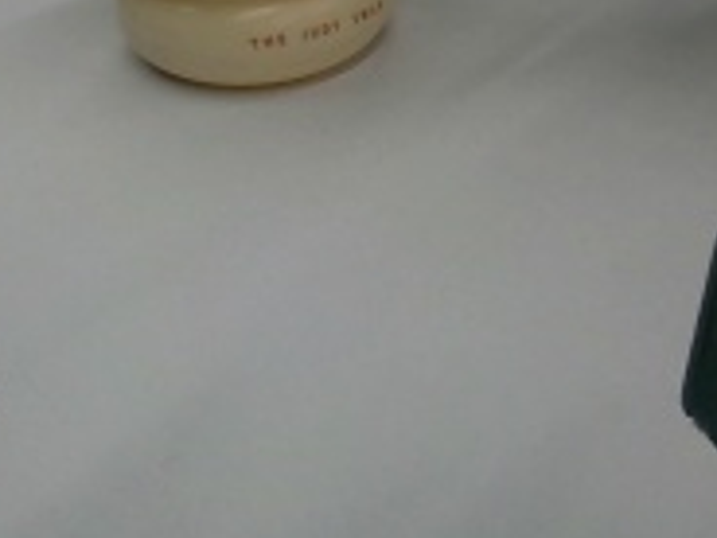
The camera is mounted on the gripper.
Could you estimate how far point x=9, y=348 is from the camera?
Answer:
20.6 cm.
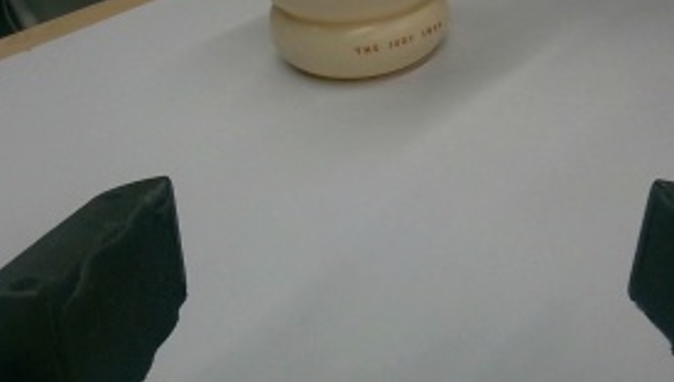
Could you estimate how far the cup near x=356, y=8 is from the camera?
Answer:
26.5 cm.
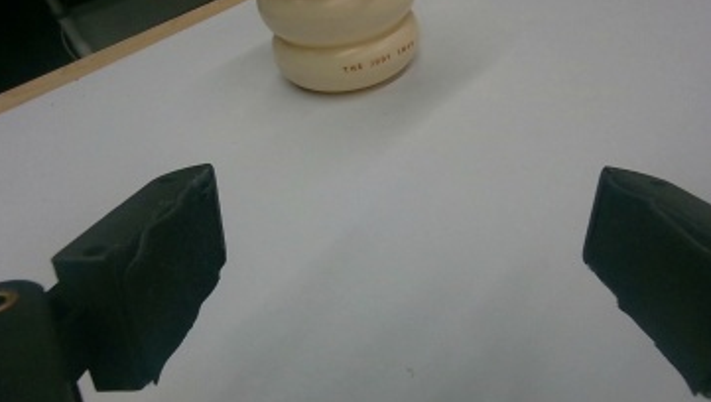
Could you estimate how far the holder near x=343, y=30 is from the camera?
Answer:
25.1 cm.
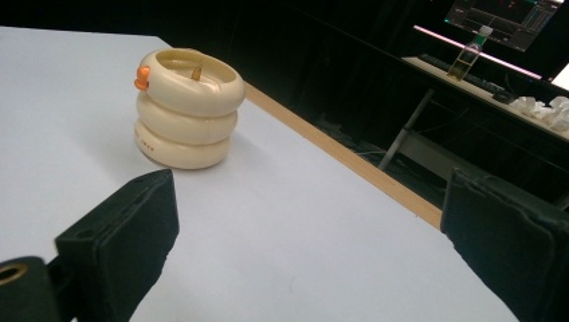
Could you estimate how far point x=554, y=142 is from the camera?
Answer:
90.7 cm.
